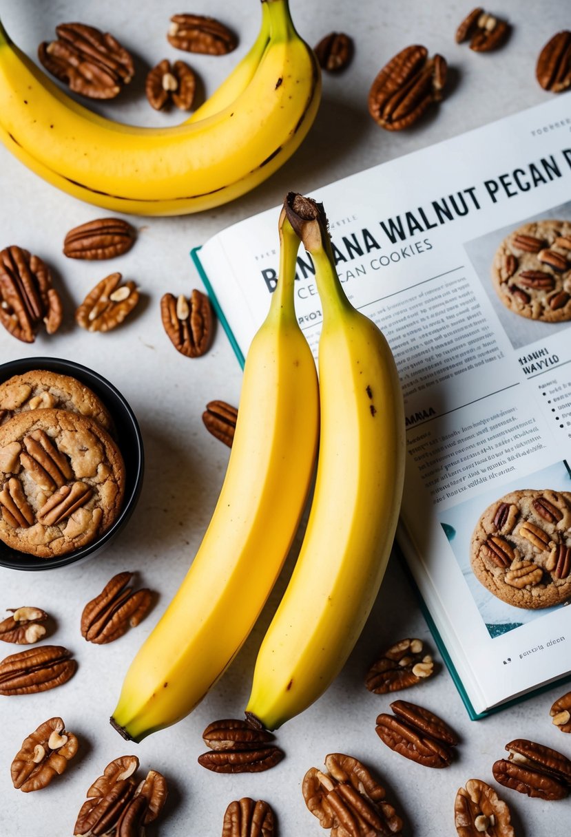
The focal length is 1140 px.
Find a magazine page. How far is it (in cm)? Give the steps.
Position in the image: (461, 372)
Edges: (419, 155), (523, 690)
Apparent span = sqrt((523 - 419)^2 + (690 - 155)^2) = 545 px
Real span: about 21.6 cm
Distance from the camera = focal length * real span / apparent span = 1140 * 21.6 / 545 = 45.2 cm
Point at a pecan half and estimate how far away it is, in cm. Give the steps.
Position in the image: (87, 60)
Edges: (43, 41), (130, 80)
Apparent span = sqrt((130 - 43)^2 + (80 - 41)^2) = 95 px
Real span: about 3.9 cm
Distance from the camera = focal length * real span / apparent span = 1140 * 3.9 / 95 = 46.8 cm
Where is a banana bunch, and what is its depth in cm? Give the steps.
Position in the image: (279, 507)
Edges: (174, 721), (321, 210)
Apparent span = sqrt((321 - 174)^2 + (721 - 210)^2) = 532 px
Real span: about 18.3 cm
Distance from the camera = focal length * real span / apparent span = 1140 * 18.3 / 532 = 39.2 cm
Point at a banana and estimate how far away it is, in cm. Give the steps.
Position in the image: (338, 499)
Edges: (305, 708), (322, 210)
Apparent span = sqrt((322 - 305)^2 + (708 - 210)^2) = 498 px
Real span: about 17.0 cm
Distance from the camera = focal length * real span / apparent span = 1140 * 17.0 / 498 = 38.9 cm
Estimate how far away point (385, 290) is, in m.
0.456
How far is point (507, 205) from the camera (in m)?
0.464
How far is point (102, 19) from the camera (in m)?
0.478
